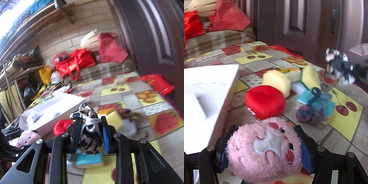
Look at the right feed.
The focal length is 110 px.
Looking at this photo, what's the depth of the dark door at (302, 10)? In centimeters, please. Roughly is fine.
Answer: Roughly 64cm
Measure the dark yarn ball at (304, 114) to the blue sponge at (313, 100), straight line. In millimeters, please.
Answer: Roughly 31mm
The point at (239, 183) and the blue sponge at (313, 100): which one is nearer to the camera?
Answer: The point at (239, 183)
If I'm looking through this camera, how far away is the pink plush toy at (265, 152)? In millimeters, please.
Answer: Roughly 71mm
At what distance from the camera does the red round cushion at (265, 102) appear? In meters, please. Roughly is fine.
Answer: Roughly 0.17m
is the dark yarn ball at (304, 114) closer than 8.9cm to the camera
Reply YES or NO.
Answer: NO
